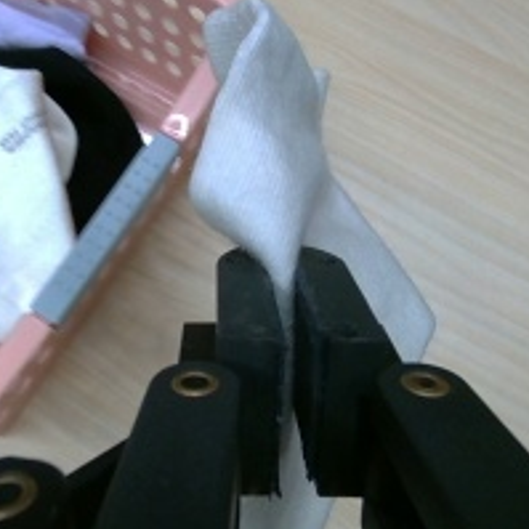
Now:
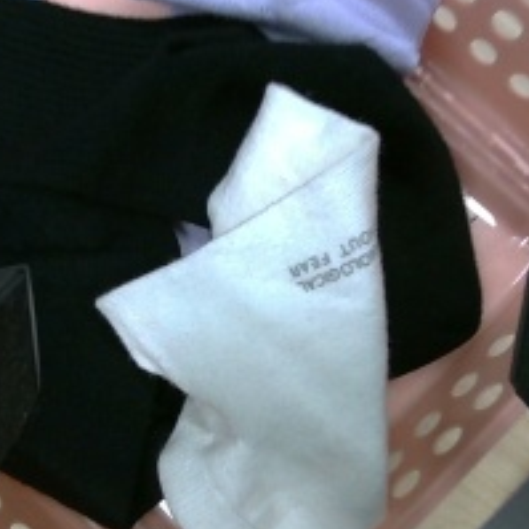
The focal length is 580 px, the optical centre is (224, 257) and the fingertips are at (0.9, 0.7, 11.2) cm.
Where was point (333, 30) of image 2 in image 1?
[35, 42]
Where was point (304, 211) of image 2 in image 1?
[1, 111]
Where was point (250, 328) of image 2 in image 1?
out of view
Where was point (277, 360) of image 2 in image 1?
out of view
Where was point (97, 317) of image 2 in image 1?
out of view
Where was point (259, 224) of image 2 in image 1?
out of view
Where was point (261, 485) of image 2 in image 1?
[4, 267]
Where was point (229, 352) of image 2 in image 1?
out of view
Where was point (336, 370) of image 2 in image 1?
[31, 189]
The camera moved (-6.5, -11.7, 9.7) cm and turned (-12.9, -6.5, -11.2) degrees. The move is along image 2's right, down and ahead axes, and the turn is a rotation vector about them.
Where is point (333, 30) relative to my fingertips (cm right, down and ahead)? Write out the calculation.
Same point in image 1: (35, 42)
Lens distortion: small
Without the rotation = (35, 42) rotated by (12.9, 6.5, 11.2) degrees = (149, -145)
Parallax in x = 149 - 333 = -184 px
Pixels from centre = 149 - 224 = -75 px
Depth = (focal length * move right - pixels from centre * move ahead) / parallax = (580 * (-6.5) - (-75) * 9.7) / (-184) = (-3770 - (-727.5)) / (-184) = -3042.5 / (-184) = 16.5 cm
Right of the camera = (x - centre x) * depth / focal length = (333 - 224) * 16.5 / 580 = 3.1 cm
Down from the camera = (y - centre y) * depth / focal length = (30 - 257) * 16.5 / 580 = -6.5 cm
From the fingertips = (right, down, depth) - fingertips = (3.1, -6.5, 16.5) - (0.9, 0.7, 11.2) = (2.2, -7.2, 5.3) cm
Would closing now pinch that exact spot? no
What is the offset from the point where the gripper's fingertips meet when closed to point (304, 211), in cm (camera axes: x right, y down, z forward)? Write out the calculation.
Same point in image 1: (1, 111)
Lens distortion: small
Without the rotation = (1, 111) rotated by (12.9, 6.5, 11.2) degrees = (104, -68)
Parallax in y = -68 - 211 = -279 px
Pixels from centre = -68 - 257 = -325 px
Depth = (focal length * move down - pixels from centre * move ahead) / parallax = (580 * (-11.7) - (-325) * 9.7) / (-279) = (-6786 - (-3152.5)) / (-279) = -3633.5 / (-279) = 13.0 cm
Right of the camera = (x - centre x) * depth / focal length = (304 - 224) * 13.0 / 580 = 1.8 cm
Down from the camera = (y - centre y) * depth / focal length = (211 - 257) * 13.0 / 580 = -1.0 cm
From the fingertips = (right, down, depth) - fingertips = (1.8, -1.0, 13.0) - (0.9, 0.7, 11.2) = (0.9, -1.7, 1.8) cm
Would closing now pinch that exact spot? no
